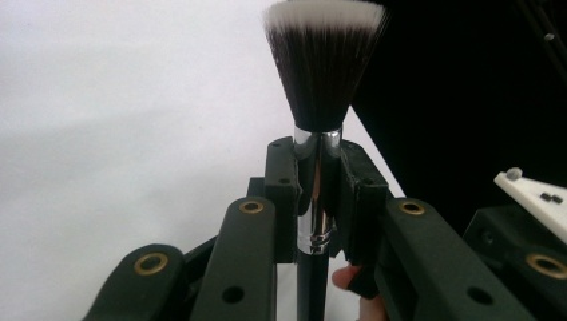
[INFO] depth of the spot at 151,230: 17 cm.
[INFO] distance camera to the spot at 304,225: 9 cm.
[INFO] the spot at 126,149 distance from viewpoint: 18 cm.
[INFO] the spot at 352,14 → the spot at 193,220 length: 16 cm.
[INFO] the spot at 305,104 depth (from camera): 8 cm.
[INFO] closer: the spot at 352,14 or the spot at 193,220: The spot at 352,14.
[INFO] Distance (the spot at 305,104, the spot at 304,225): 4 cm.
